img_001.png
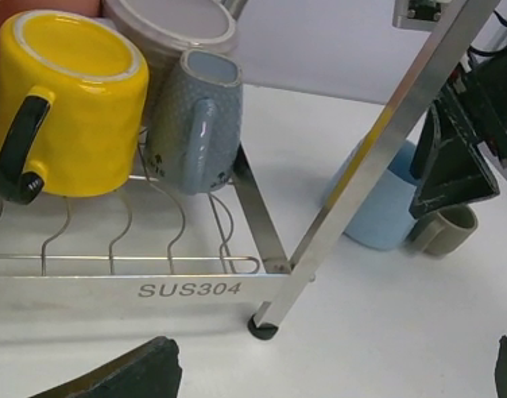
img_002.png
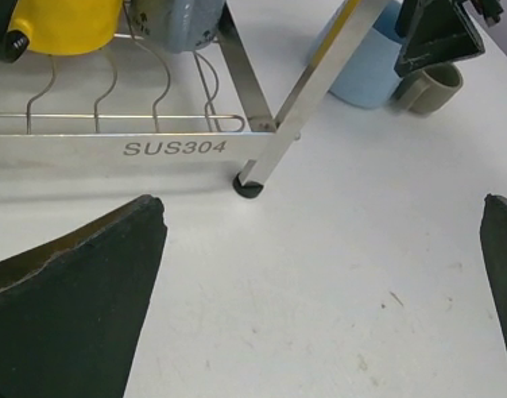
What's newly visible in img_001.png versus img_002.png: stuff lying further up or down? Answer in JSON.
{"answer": "up"}
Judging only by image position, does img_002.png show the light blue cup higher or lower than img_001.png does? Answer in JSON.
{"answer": "higher"}
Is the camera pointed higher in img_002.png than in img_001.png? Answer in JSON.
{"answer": "no"}
